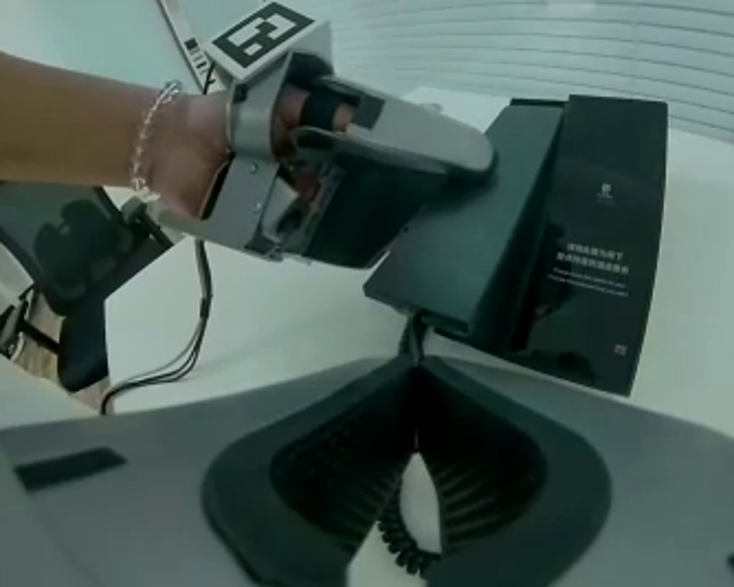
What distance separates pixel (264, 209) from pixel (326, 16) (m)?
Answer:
~0.667 metres.
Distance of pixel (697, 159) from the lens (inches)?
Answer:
~8.2 inches.
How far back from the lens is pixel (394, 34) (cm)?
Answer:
~47.7 centimetres.
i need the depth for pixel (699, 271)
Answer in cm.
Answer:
~16.9 centimetres.
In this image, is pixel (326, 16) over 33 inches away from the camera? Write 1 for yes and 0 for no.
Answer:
0
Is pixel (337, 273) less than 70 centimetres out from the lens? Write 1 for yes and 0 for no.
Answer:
1
